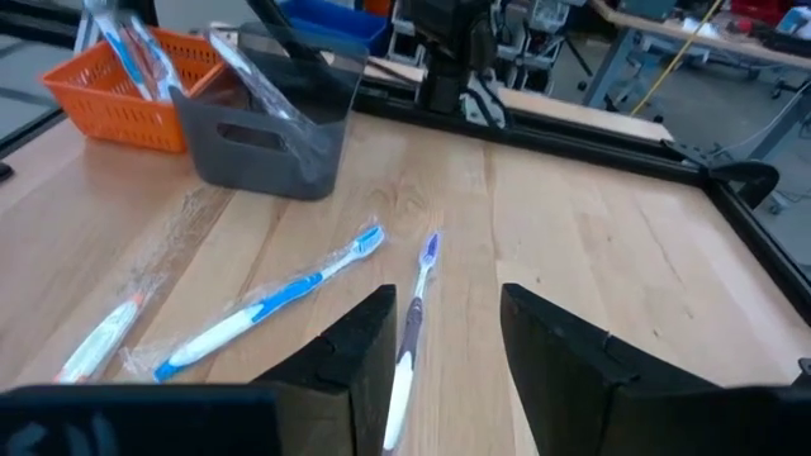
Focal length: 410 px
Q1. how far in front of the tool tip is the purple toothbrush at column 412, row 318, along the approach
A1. Around 15.8 cm forward.

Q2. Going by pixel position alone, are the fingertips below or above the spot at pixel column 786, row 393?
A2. The fingertips appear above the spot at pixel column 786, row 393 in the frame.

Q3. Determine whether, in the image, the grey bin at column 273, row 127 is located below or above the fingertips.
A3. The grey bin at column 273, row 127 appears above the fingertips in the image.

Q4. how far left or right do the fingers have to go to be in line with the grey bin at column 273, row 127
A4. Around 11.5 cm left.

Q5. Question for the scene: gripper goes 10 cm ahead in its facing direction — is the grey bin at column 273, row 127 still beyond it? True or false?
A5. True.

